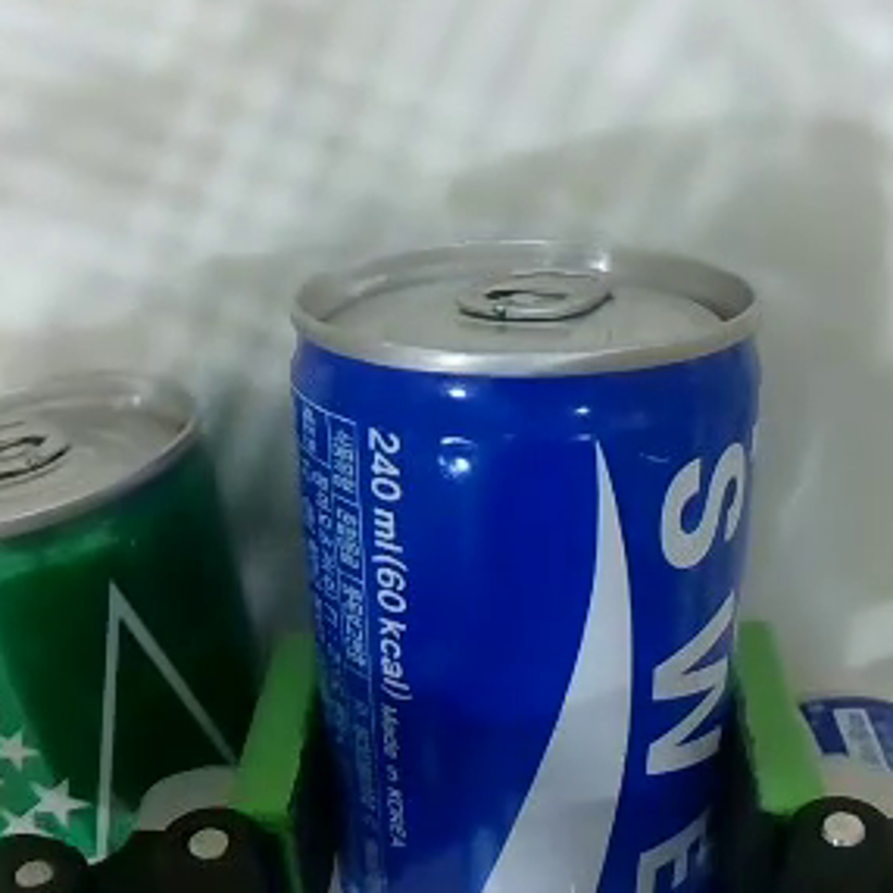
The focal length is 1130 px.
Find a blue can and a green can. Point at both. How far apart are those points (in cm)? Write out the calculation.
Blue can: at (522, 410), depth ≈ 10.2 cm
Green can: at (39, 541), depth ≈ 12.6 cm
Offset across the image ≈ 5.7 cm
Depth offset = 12.6 - 10.2 = 2.4 cm
Total distance = √(offset across the image² + depth offset²) = √(5.7² + 2.4²) = 6.2 cm
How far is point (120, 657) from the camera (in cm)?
13.3
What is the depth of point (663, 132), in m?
0.148
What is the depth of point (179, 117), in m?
0.150
